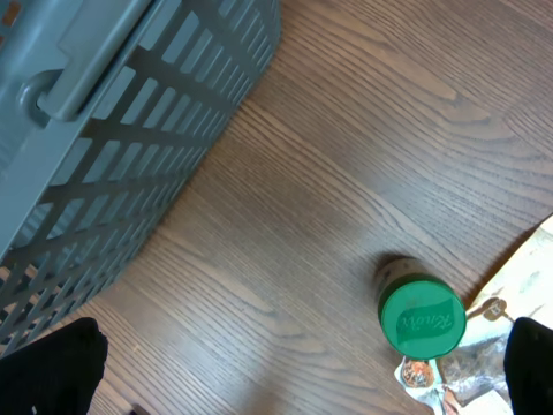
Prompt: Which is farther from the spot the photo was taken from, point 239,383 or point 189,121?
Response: I'd go with point 239,383.

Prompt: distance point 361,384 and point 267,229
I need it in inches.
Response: It's about 7.5 inches.

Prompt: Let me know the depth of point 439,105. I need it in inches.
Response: 14.1 inches or so.

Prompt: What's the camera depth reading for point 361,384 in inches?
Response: The camera is 15.4 inches from point 361,384.

